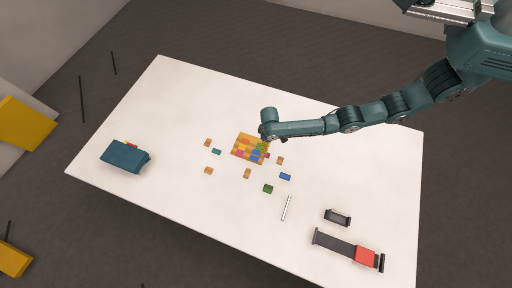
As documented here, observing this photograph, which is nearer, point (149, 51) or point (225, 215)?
point (225, 215)

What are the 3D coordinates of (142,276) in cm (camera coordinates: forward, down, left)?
(156.4, 101.1, 86.6)

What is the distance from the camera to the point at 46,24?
2239 mm

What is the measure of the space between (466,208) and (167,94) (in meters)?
2.570

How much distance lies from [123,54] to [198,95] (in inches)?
75.09

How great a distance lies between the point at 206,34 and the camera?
2.700 metres

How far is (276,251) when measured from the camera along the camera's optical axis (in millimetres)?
985

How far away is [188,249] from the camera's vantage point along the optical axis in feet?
5.371

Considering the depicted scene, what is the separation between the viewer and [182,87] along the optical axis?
4.644ft

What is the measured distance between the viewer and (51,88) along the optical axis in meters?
2.351

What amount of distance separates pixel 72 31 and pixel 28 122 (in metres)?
1.304

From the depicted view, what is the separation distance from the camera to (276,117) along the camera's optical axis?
783 millimetres

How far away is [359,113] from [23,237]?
2634 millimetres

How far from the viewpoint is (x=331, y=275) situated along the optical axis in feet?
3.087

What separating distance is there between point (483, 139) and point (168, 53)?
354.0 cm

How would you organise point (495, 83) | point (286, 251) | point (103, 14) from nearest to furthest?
point (286, 251) < point (495, 83) < point (103, 14)

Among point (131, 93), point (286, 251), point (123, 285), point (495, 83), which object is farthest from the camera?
point (495, 83)

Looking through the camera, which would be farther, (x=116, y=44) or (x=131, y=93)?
(x=116, y=44)

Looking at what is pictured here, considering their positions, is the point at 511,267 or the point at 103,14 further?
the point at 103,14

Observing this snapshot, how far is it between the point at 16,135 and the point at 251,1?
3.114 metres

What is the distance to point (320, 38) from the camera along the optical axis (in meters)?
2.639

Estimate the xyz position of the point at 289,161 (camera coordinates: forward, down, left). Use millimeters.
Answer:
(1177, 101, -192)

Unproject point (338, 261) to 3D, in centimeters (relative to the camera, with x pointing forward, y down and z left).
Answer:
(96.4, 55.3, -38.8)
